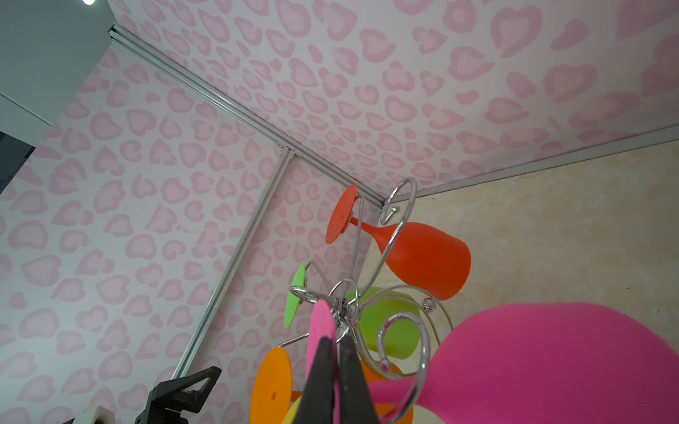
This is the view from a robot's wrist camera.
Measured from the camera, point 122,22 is 64.8 cm away.
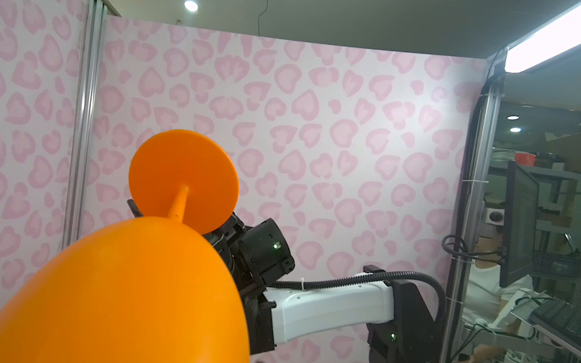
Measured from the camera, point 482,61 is 84.3 cm away.
